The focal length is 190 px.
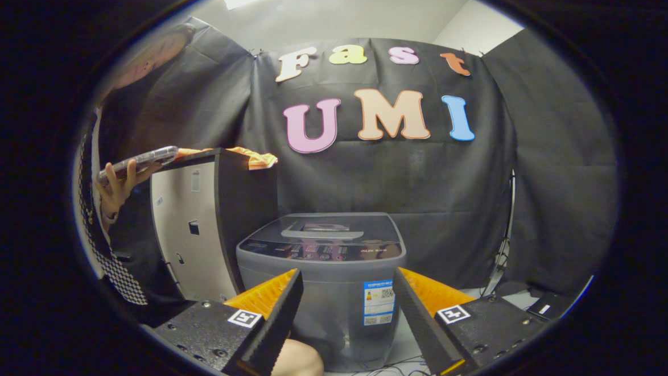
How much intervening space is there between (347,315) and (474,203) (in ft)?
2.974

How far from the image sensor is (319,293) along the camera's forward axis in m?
0.367

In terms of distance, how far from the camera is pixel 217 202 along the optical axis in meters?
0.389

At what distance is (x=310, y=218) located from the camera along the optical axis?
72.1 cm

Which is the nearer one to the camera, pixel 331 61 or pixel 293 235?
pixel 293 235

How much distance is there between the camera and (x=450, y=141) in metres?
0.803

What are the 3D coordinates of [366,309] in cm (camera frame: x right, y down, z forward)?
(7.2, 34.3, 36.3)

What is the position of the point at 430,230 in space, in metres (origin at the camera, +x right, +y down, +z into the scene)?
(0.497, 0.248, 0.852)

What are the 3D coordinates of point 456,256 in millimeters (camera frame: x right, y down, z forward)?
(702, 449, 838)

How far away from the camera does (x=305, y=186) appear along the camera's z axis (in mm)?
931

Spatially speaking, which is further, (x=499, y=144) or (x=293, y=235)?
(x=499, y=144)

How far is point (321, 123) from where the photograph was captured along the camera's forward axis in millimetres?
893

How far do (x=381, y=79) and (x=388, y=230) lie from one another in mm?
883

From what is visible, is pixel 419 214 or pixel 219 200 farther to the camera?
pixel 419 214

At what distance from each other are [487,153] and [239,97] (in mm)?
1506

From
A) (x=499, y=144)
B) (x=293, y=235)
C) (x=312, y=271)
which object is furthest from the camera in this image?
(x=499, y=144)

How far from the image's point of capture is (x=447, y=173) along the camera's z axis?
81.8 centimetres

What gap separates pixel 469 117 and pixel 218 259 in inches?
52.06

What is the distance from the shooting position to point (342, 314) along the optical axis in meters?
0.366

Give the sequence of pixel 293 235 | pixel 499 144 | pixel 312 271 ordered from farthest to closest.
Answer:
1. pixel 499 144
2. pixel 293 235
3. pixel 312 271

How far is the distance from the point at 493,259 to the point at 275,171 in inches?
55.84

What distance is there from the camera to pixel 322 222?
664 mm

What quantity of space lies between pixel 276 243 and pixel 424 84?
110.8 cm
